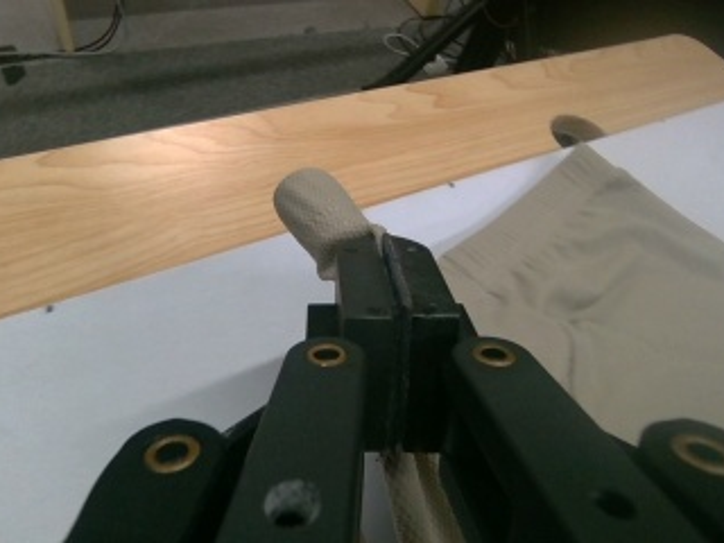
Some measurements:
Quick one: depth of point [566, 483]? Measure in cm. 5.2 cm.
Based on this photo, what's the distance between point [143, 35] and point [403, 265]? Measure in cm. 150.5 cm.
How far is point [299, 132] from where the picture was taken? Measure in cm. 29.6 cm.
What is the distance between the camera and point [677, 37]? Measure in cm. 49.9 cm.
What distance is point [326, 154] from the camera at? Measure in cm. 29.0 cm.
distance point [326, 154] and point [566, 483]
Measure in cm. 25.9 cm.
